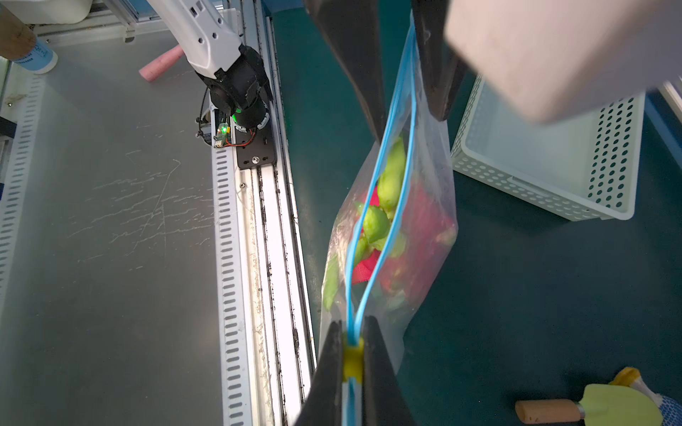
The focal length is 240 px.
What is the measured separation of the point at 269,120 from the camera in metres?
0.462

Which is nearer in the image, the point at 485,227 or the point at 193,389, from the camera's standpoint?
the point at 193,389

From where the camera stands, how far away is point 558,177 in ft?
1.444

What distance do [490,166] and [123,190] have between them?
24.99 inches

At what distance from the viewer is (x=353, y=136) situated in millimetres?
468

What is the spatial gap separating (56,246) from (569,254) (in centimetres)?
87.6

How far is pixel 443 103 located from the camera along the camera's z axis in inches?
4.64

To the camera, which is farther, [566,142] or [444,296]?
[566,142]

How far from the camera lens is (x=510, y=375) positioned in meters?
0.359

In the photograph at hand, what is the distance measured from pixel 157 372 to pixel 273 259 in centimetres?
22.4

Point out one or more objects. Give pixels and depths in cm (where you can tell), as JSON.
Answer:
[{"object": "dragon fruit", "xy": [424, 220]}, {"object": "metal rail", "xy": [273, 257], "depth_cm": 39.9}]

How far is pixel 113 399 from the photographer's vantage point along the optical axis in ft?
1.141

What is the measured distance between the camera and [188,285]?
391 millimetres

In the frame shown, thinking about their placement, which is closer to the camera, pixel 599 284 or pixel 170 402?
pixel 170 402

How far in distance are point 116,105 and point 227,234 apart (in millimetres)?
360

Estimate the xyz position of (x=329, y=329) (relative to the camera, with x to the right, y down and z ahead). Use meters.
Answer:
(-0.004, 0.042, 0.086)

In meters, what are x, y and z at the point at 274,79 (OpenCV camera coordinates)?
(-0.138, -0.239, 0.498)

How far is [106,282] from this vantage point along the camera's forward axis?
39.3 cm
